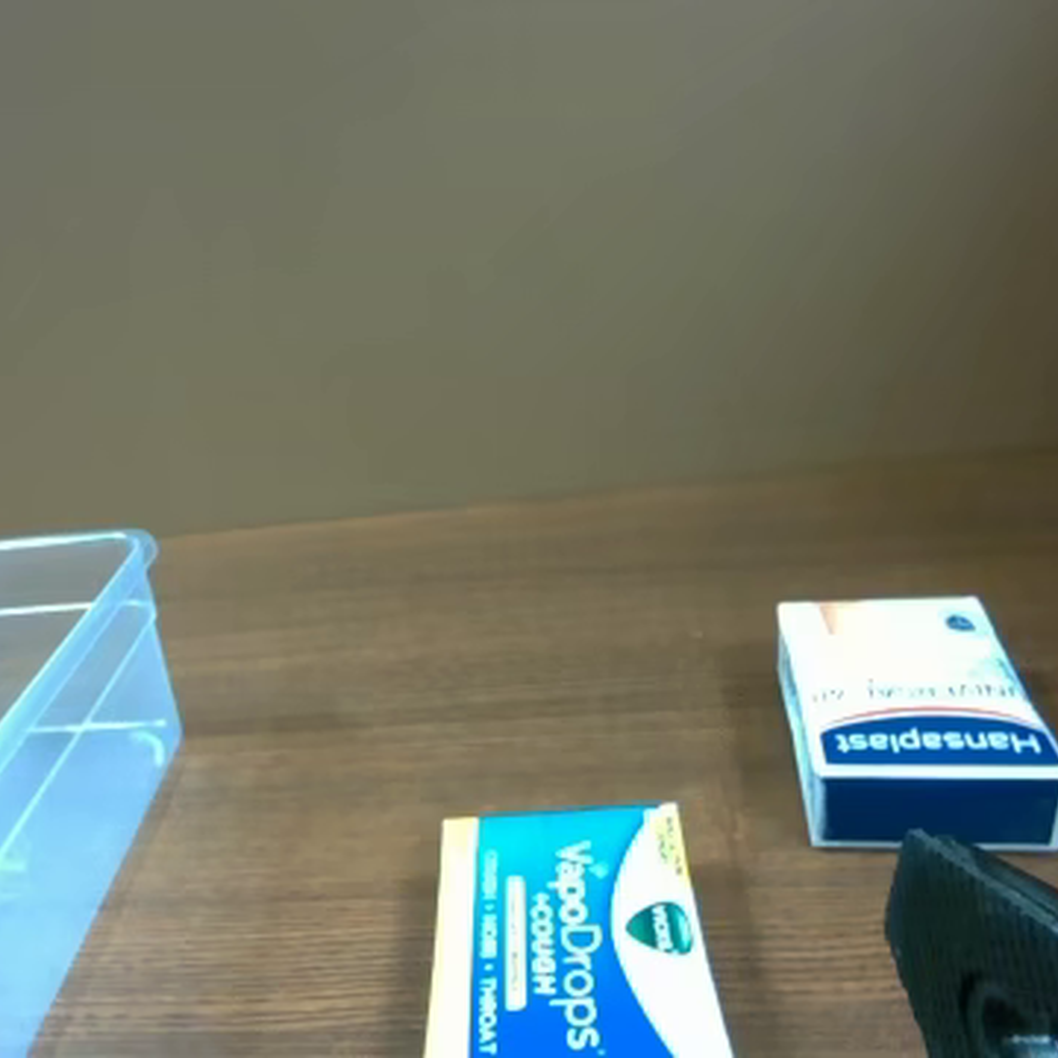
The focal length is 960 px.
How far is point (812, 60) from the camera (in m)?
0.507
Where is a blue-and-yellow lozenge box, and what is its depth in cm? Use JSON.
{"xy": [568, 927], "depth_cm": 27.9}
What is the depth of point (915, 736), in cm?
32.3
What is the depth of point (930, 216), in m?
0.542
